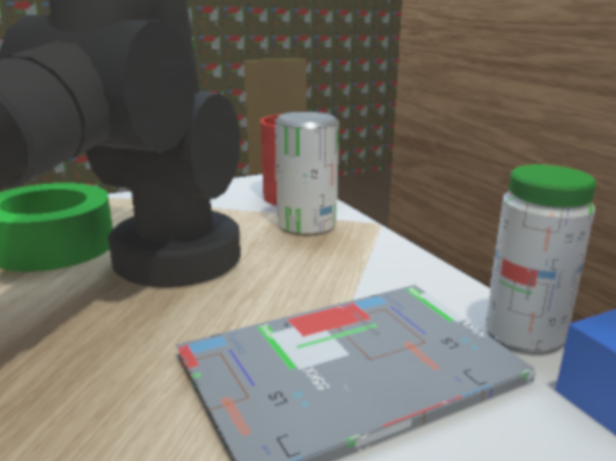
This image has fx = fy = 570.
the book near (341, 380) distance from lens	14 inches
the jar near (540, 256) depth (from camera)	15 inches
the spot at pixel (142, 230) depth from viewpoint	21 inches
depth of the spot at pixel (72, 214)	21 inches
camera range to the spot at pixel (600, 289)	25 inches
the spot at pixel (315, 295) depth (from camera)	20 inches
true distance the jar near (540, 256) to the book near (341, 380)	6 inches
